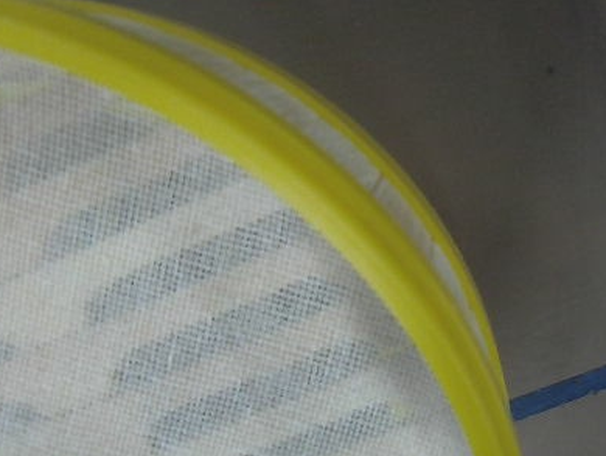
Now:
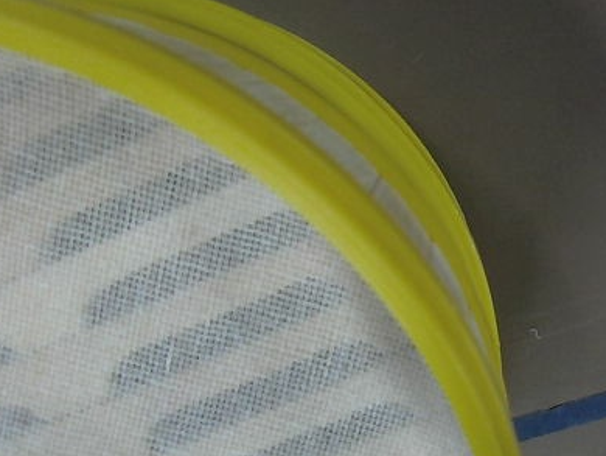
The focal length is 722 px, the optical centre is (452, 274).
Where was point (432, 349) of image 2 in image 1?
moved
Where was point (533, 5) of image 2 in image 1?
[431, 72]
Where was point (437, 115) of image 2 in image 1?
hidden
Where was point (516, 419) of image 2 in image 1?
hidden
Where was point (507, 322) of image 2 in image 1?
hidden
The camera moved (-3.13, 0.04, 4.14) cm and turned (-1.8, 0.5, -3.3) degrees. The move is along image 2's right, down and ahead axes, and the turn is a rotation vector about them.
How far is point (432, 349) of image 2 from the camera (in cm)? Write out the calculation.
In image 1: it moved, so can't triangulate
Estimated depth ≈ 11.5 cm
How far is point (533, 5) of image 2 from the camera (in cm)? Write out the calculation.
In image 1: (431, 72)
Lens distortion: small
Corrected for the turn = (431, 72) rotated by (1.8, -0.5, 3.3) degrees = (437, 46)
Disparity in x = 437 - 533 = -96 px
Pixels from centre = 437 - 452 = -15 px
Depth = (focal length × move right - pixels from centre × move ahead) / disparity = (722 × (-3.13) - (-15) × 4.14) / (-96) = (-2259.86 - (-62.1)) / (-96) = -2197.76 / (-96) = 22.9 cm
